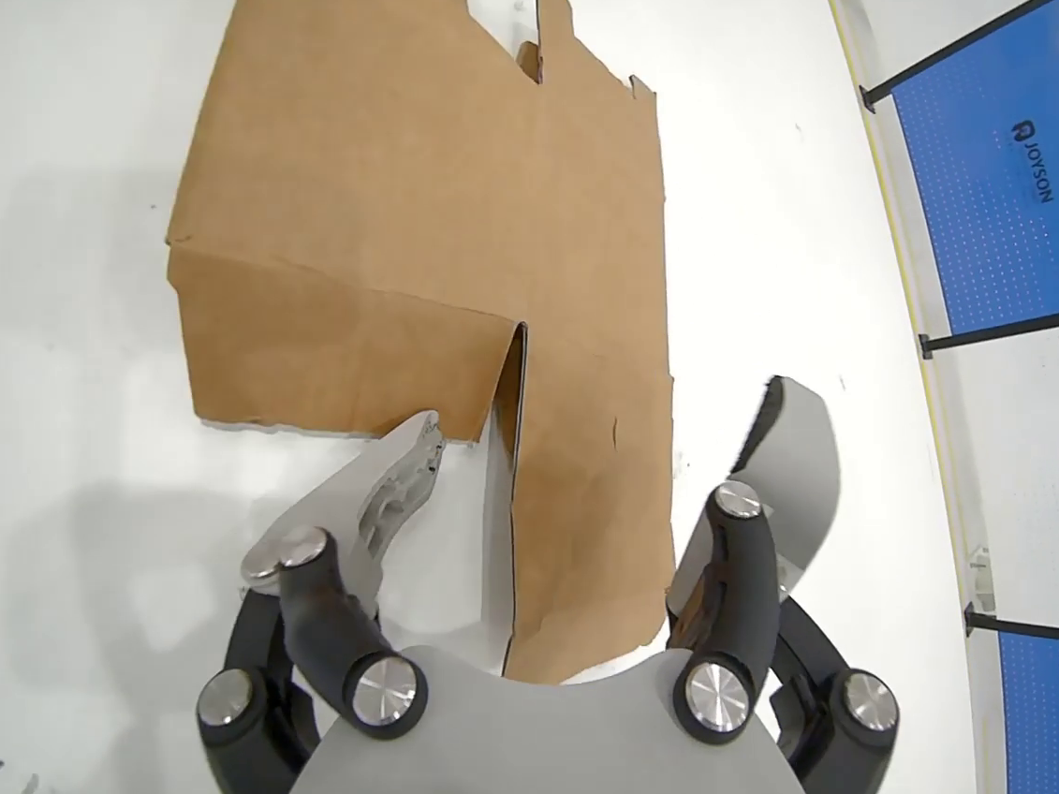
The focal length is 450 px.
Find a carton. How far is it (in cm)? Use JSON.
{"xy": [419, 186], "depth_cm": 13.0}
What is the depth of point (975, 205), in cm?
219.2
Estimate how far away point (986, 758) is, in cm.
219.6
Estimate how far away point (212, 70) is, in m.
0.11
